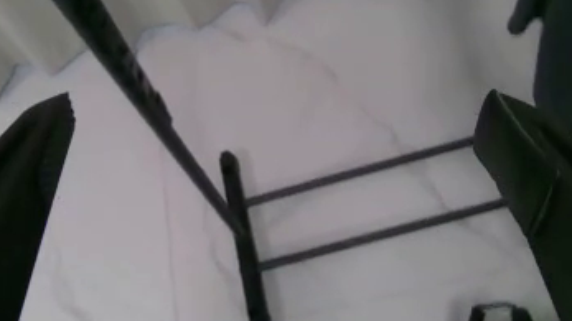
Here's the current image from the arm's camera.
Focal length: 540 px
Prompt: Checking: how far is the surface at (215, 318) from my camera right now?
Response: 106.9 centimetres

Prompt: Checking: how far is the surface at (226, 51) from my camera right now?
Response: 137.6 centimetres

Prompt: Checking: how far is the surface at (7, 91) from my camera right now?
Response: 142.6 centimetres

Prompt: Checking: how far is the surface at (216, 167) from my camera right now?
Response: 122.7 centimetres

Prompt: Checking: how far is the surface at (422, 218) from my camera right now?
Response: 109.5 centimetres

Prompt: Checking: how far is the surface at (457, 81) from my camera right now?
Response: 123.2 centimetres

